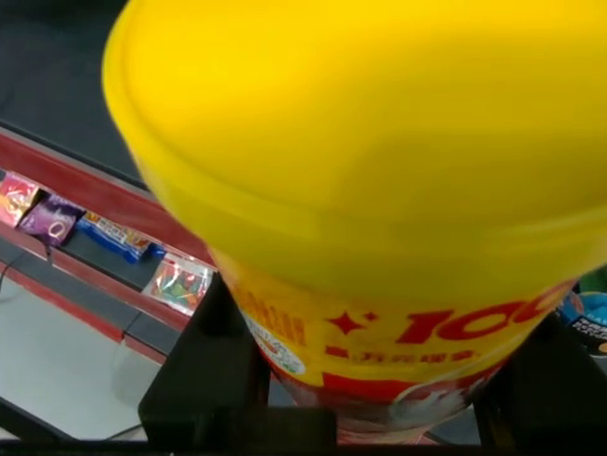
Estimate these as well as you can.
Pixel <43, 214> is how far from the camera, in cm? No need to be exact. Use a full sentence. Pixel <43, 214> appears at a camera distance of 85 centimetres.
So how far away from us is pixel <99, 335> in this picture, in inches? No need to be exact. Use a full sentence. Looking through the camera, pixel <99, 335> is about 48 inches away.
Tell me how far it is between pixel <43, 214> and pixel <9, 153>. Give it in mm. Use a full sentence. The Euclidean distance from pixel <43, 214> to pixel <9, 153> measures 504 millimetres.
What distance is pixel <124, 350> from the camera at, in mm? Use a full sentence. The z-distance from the camera to pixel <124, 350> is 1184 millimetres.
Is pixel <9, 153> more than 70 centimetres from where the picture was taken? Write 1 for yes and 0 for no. 0
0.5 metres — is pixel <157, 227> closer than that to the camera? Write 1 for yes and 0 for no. 1
